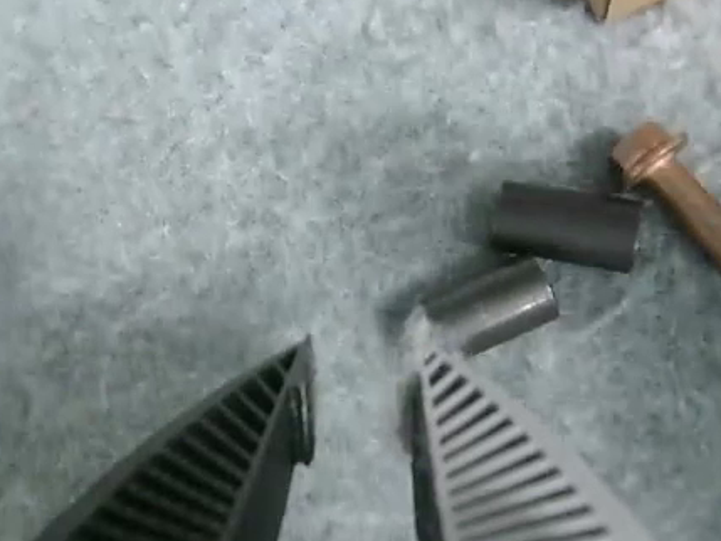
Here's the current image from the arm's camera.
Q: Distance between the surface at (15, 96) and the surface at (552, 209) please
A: Around 6.7 inches, point to point.
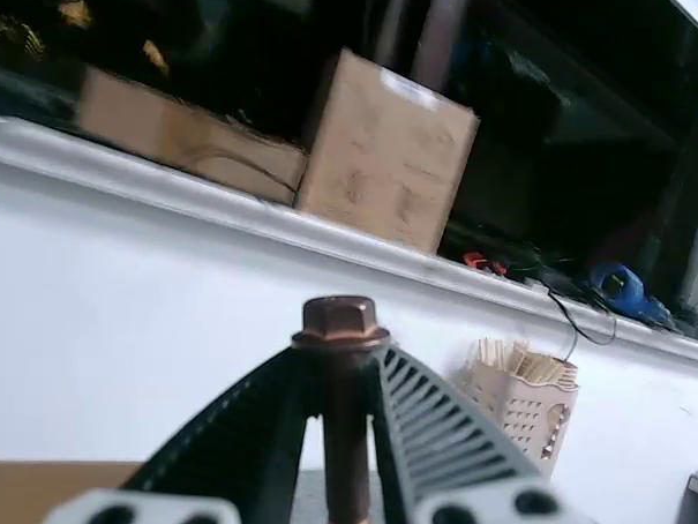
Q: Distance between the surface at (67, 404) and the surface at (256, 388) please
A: Around 15.9 inches, point to point.
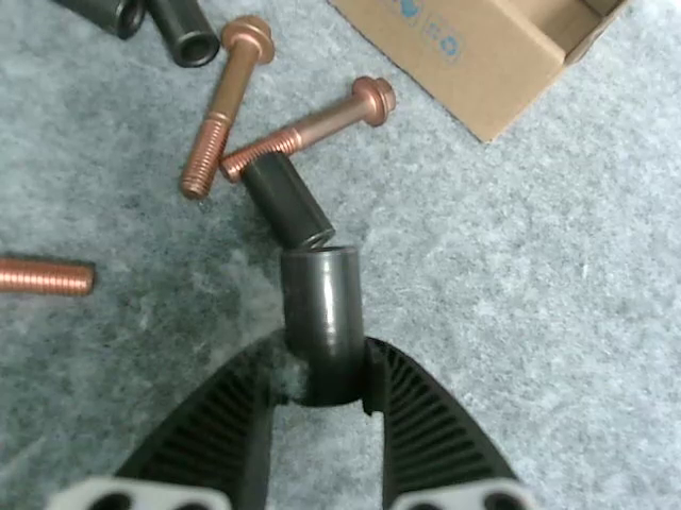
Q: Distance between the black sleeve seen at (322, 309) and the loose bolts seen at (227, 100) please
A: Around 3.7 inches, point to point.
